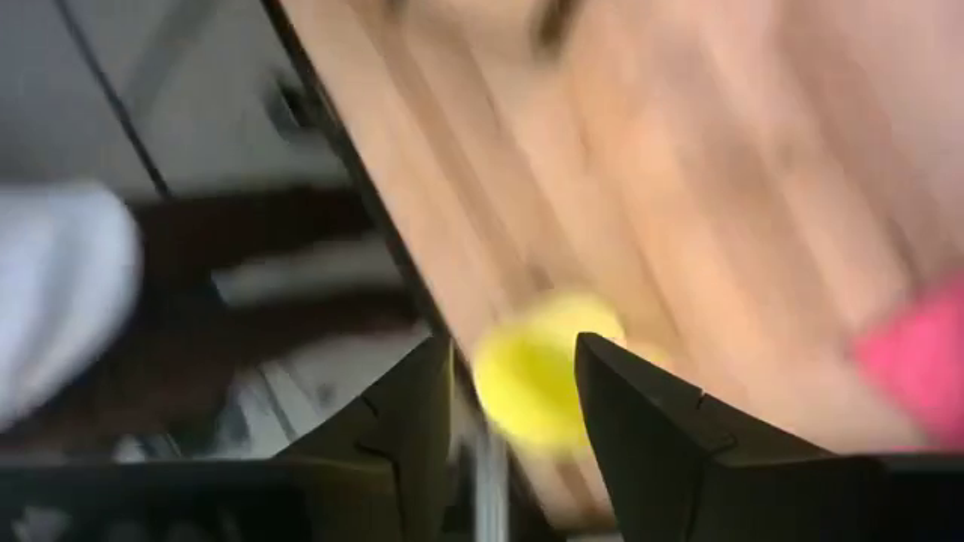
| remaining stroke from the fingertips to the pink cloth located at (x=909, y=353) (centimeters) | 15.2 |
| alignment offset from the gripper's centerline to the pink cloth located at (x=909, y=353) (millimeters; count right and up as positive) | (+237, -89) |
